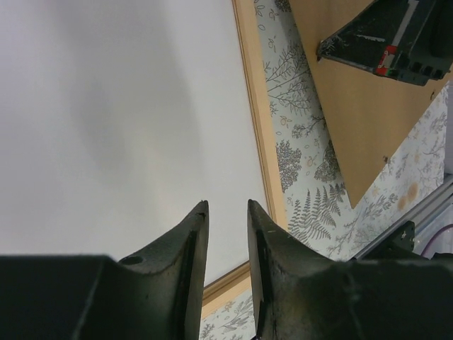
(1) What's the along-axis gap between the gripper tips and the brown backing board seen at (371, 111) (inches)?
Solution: Approximately 8.8 inches
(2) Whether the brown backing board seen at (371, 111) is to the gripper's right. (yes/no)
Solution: Yes
